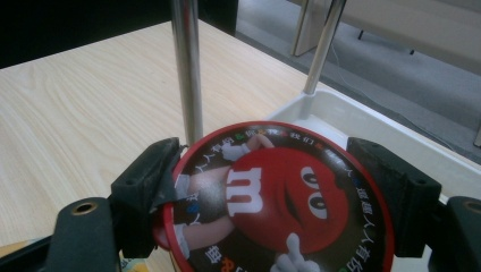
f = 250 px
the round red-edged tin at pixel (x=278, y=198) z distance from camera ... 75 millimetres
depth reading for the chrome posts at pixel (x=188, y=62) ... 124 millimetres
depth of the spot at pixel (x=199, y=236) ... 66 millimetres
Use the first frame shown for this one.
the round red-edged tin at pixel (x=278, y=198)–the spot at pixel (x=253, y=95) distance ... 319 millimetres
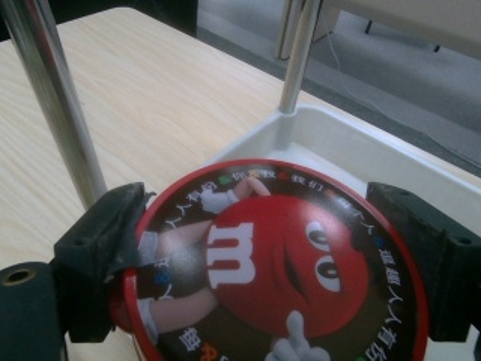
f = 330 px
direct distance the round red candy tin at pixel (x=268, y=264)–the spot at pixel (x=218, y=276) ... 12 millimetres
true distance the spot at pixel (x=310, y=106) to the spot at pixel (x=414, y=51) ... 1841 millimetres
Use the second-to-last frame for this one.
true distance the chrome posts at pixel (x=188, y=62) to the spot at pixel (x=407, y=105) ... 1551 millimetres
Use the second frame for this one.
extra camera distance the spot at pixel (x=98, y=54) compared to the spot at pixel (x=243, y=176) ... 322 millimetres
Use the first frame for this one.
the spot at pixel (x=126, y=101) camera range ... 352 millimetres
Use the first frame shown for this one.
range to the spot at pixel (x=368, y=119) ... 262 millimetres
